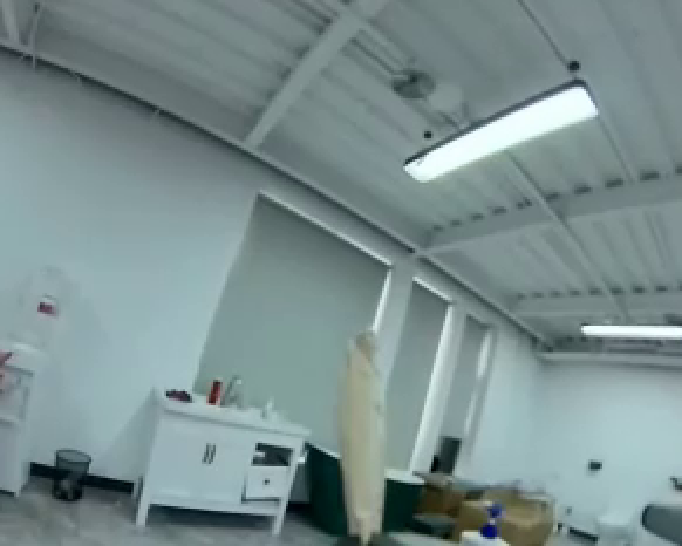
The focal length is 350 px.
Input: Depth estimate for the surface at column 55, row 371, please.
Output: It's about 1.84 m away.
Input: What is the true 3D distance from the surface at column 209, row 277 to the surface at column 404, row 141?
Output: Approximately 1.66 m.
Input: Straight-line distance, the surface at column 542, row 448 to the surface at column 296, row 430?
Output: It's about 3.96 m.
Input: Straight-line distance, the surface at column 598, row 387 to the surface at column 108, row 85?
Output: Looks like 6.10 m.
